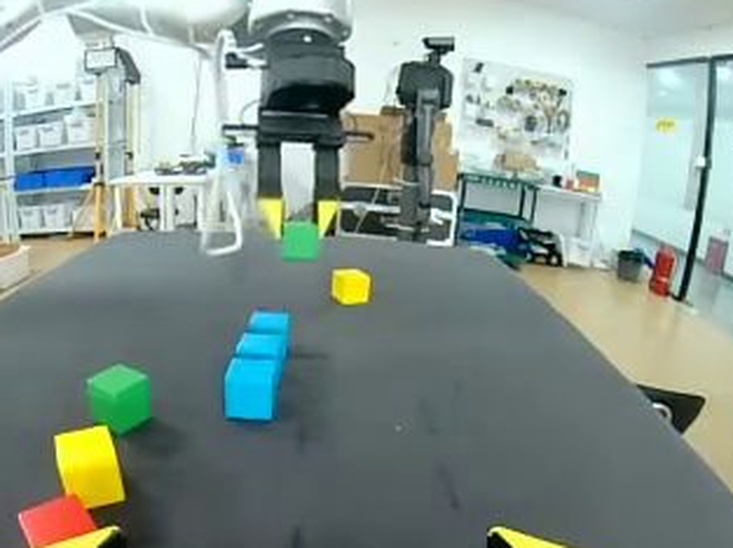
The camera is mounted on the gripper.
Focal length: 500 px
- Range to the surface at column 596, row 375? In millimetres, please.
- The distance from the camera to the surface at column 596, row 375 is 418 millimetres.
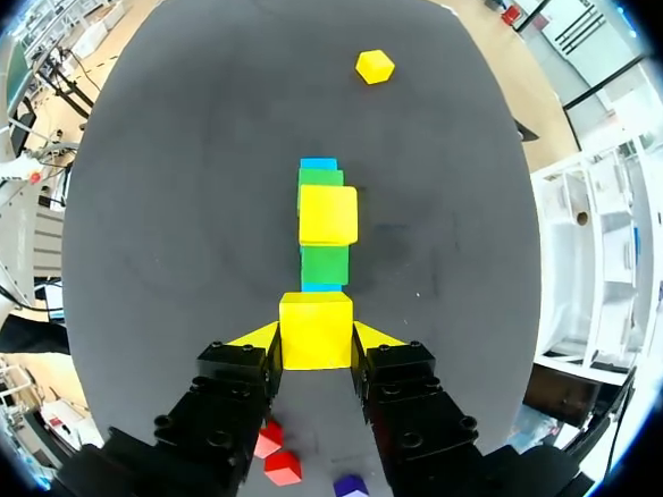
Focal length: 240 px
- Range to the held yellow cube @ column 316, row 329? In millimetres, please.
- The distance from the camera to the held yellow cube @ column 316, row 329 is 106 millimetres.
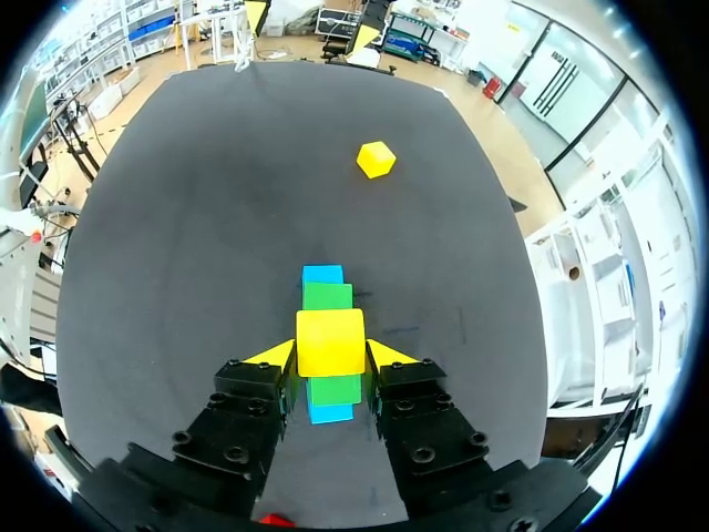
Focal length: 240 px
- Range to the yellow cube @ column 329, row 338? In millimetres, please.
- The distance from the camera to the yellow cube @ column 329, row 338 is 109 millimetres.
